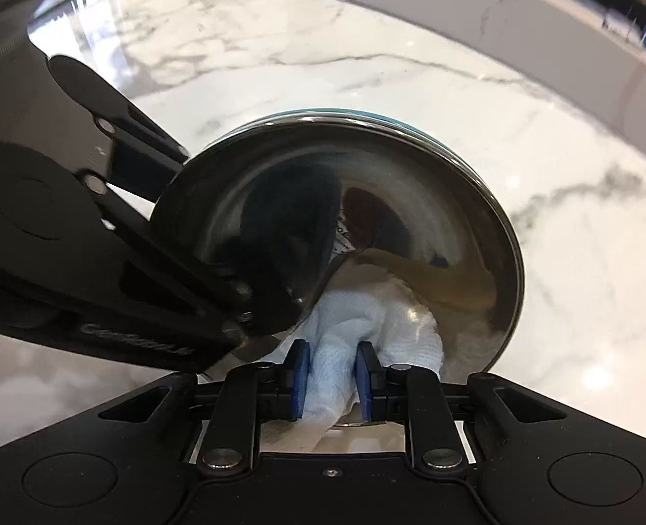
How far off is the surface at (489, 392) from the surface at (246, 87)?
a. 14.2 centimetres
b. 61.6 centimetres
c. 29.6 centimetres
c. 29.6 centimetres
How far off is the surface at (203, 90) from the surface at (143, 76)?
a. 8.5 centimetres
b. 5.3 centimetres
a. 8.5 centimetres
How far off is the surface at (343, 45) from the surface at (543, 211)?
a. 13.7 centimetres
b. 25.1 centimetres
b. 25.1 centimetres
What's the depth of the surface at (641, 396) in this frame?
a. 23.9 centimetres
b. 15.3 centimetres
b. 15.3 centimetres
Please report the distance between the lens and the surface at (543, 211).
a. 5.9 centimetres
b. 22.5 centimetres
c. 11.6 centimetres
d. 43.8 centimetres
b. 22.5 centimetres
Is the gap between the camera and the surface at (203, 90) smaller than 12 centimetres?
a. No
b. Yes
a. No
